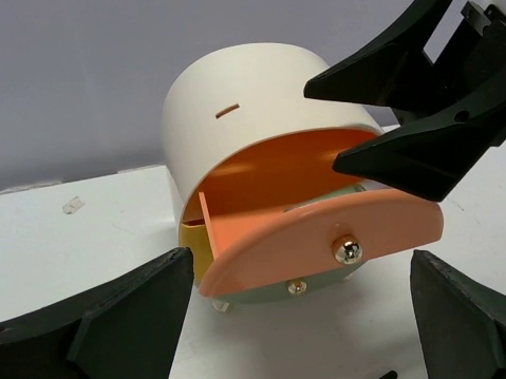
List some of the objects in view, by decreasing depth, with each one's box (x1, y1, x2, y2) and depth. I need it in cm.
small silver metal object: [286, 279, 307, 296], 45.9 cm
small silver metal object: [333, 235, 362, 265], 31.0 cm

